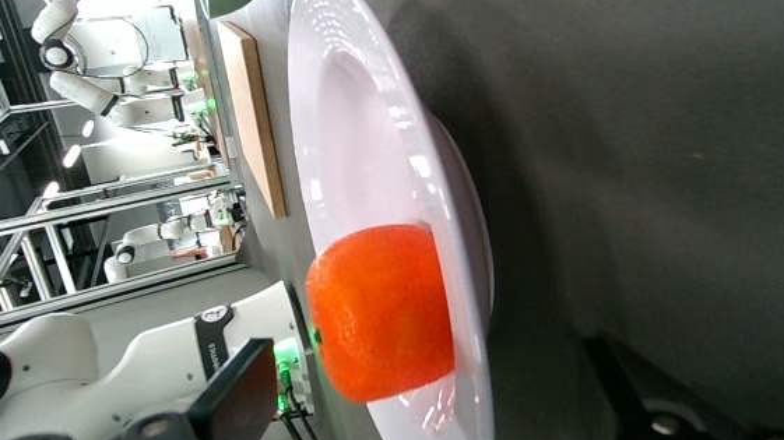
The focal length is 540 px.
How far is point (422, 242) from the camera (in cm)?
19.9
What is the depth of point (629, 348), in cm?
13.9
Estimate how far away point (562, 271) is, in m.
0.158
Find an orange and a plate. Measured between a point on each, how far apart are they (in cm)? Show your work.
Orange: pixel (380, 310), depth ≈ 18.1 cm
Plate: pixel (337, 111), depth ≈ 26.2 cm
Gap across the image ≈ 8.2 cm
Depth gap = 26.2 − 18.1 = 8.1 cm
Straight-line distance = √(gap across the image² + depth gap²) = √(8.2² + 8.1²) = 11.5 cm
